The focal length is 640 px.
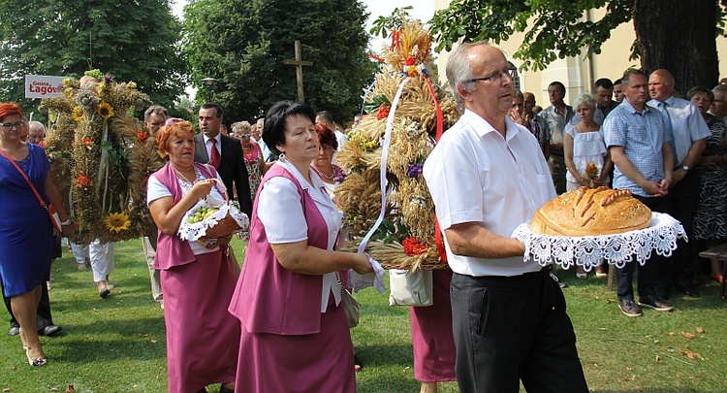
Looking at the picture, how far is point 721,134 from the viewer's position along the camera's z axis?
24.0 ft

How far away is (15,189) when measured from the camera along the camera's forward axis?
587cm

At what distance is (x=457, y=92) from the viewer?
2986 mm

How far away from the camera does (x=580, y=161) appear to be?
7.84 m

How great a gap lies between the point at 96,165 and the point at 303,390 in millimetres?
3975

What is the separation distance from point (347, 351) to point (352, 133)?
180 cm

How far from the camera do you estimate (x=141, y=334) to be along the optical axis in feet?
22.4

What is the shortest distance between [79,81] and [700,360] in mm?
6311

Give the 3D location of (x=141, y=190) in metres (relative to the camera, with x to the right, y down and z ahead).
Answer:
(-2.24, -0.06, 6.48)

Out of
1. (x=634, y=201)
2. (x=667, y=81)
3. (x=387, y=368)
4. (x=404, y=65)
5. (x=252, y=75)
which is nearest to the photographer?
(x=634, y=201)

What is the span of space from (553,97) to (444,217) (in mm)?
7007

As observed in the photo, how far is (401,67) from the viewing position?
4504 mm

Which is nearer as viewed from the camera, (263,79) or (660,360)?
(660,360)

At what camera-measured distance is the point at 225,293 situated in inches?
187

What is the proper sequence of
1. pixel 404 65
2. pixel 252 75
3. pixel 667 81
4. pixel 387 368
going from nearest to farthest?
pixel 404 65
pixel 387 368
pixel 667 81
pixel 252 75

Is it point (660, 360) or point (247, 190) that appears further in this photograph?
point (247, 190)

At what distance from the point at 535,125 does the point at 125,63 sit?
28.4 m

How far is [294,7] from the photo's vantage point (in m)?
33.9

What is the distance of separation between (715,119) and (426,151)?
16.6ft

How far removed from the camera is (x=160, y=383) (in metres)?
5.36

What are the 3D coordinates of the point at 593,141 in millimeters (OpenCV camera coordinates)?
(2777, -667, 7766)

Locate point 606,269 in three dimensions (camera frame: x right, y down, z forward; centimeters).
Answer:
(314, 94, 831)
